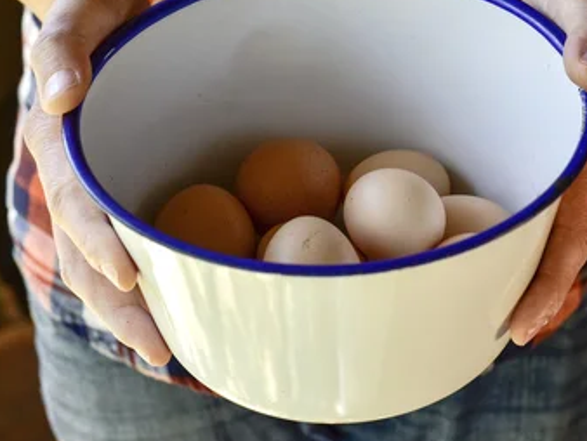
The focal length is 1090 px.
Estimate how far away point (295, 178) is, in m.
0.521
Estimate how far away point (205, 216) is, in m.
0.486
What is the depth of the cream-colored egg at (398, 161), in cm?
53.3
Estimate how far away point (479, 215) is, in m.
0.488
